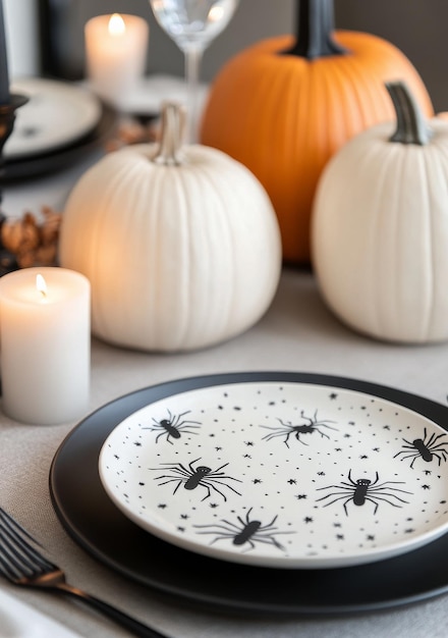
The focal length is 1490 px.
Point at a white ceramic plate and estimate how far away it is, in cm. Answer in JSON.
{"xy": [50, 116], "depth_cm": 144.2}
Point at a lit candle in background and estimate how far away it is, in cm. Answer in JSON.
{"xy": [115, 55], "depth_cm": 156.0}
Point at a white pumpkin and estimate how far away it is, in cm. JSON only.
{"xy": [171, 244], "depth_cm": 110.9}
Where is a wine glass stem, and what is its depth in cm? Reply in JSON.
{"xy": [192, 89], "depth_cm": 132.5}
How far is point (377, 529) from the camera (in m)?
0.900
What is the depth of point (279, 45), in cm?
132.7
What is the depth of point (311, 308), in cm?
123.5
